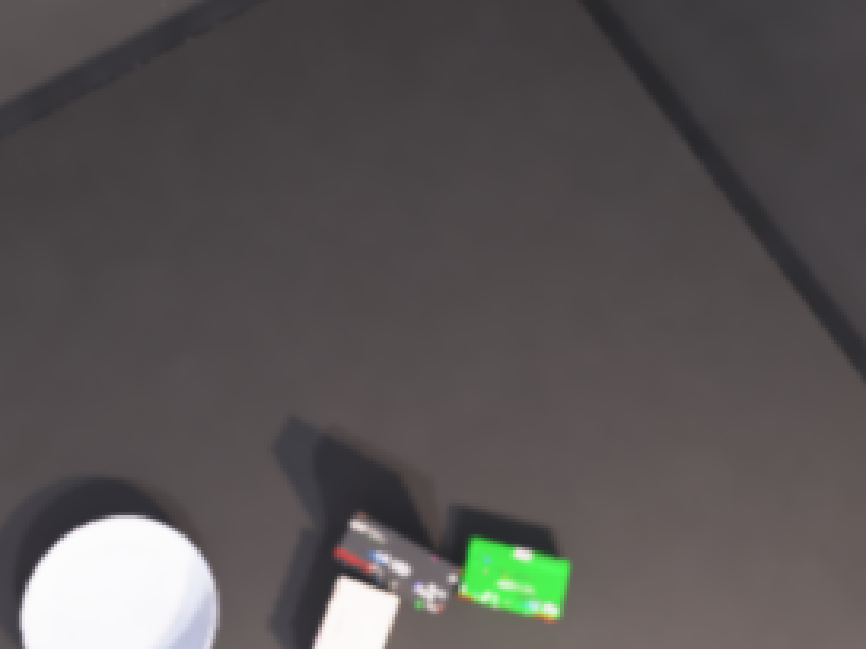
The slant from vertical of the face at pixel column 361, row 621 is 90°.
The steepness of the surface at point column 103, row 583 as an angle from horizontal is 0°.
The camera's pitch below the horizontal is 72°.
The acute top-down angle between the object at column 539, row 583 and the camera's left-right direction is 13°.
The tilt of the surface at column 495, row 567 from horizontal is 0°.
